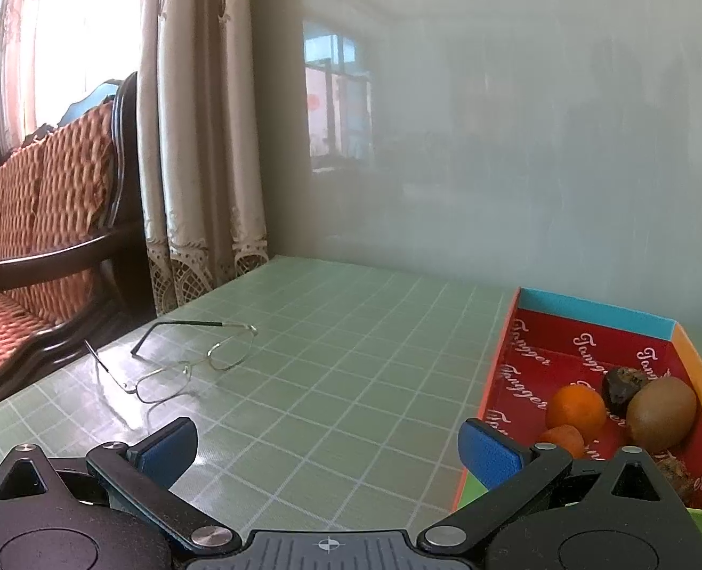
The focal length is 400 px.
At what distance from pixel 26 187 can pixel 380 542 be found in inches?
54.49

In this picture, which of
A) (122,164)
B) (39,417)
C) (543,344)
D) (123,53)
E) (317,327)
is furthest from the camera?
(123,53)

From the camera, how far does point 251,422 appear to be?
0.262m

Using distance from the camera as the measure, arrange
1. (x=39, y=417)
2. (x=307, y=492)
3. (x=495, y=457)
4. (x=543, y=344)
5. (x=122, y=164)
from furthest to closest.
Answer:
(x=122, y=164) > (x=543, y=344) > (x=39, y=417) > (x=307, y=492) > (x=495, y=457)

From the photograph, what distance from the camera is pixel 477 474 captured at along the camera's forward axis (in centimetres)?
11.5

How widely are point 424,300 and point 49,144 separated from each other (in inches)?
42.88

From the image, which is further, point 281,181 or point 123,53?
point 123,53

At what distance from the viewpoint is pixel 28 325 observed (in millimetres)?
795

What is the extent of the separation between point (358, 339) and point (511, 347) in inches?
5.79

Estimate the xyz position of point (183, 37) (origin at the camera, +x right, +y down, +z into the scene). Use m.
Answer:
(-0.259, -0.408, 0.511)

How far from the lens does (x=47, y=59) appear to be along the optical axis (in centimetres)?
111.3

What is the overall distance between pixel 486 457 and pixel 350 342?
26.7 centimetres

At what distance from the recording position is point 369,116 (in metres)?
0.570

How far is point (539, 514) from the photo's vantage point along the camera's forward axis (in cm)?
6.1

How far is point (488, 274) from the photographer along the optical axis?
55.5cm

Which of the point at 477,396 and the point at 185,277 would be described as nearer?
the point at 477,396

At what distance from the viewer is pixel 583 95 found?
41.7cm

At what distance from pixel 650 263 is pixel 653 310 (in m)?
0.066

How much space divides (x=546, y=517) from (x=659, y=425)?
0.223 m

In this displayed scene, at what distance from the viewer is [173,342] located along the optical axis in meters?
0.367

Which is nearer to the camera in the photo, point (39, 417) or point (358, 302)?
point (39, 417)

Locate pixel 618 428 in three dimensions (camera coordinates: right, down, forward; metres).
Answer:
(0.204, 0.101, 0.237)

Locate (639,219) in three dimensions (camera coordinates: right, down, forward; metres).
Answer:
(0.384, -0.098, 0.426)
